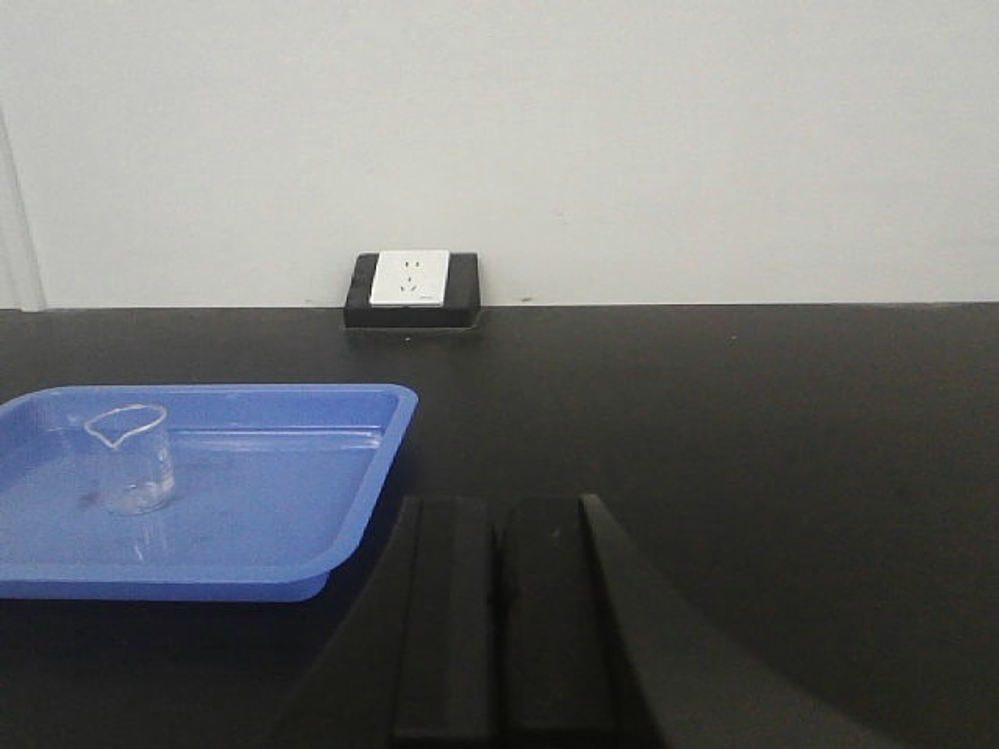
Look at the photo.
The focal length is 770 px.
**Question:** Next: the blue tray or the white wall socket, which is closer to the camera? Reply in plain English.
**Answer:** Between the blue tray and the white wall socket, the one that comes first in depth is the blue tray.

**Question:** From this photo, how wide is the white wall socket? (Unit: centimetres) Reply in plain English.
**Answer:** In reality, the white wall socket is 8.6 centimeters wide.

